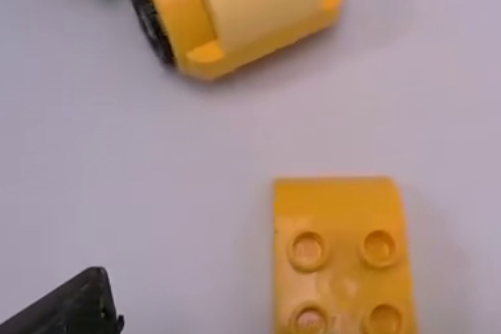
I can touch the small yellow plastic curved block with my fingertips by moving 0.007 m right, 0.013 m down and 0.011 m forward.
